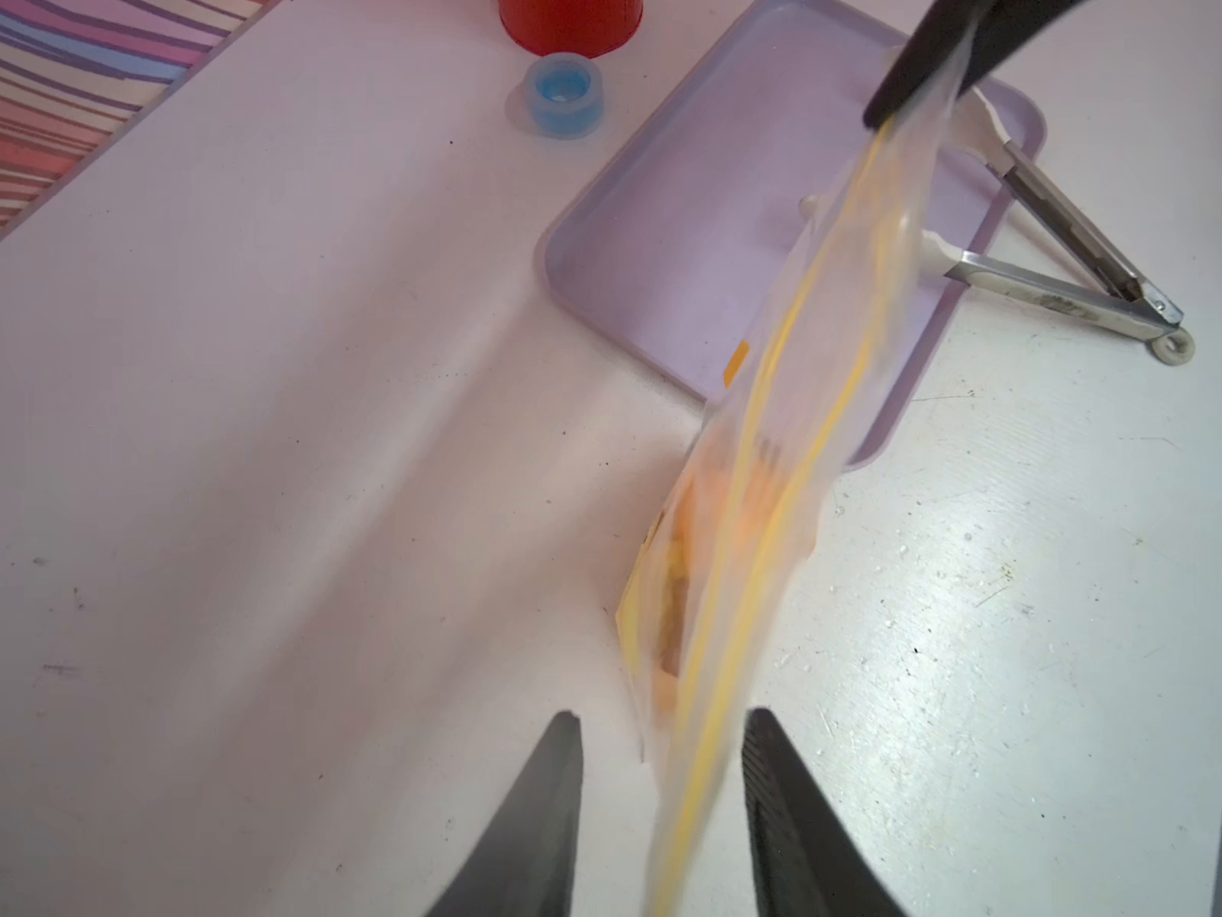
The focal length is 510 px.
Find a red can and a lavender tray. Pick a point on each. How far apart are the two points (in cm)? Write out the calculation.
Red can: at (555, 33), depth: about 35.8 cm
Lavender tray: at (662, 256), depth: about 31.4 cm
Difference in the image plane: about 17.8 cm
Depth difference = 35.8 - 31.4 = 4.4 cm
Distance = sqrt(difference in the image plane^2 + depth difference^2) = sqrt(17.8^2 + 4.4^2) = 18.3 cm
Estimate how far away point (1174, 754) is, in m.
0.237
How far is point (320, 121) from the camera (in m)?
0.343
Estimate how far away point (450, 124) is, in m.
0.345
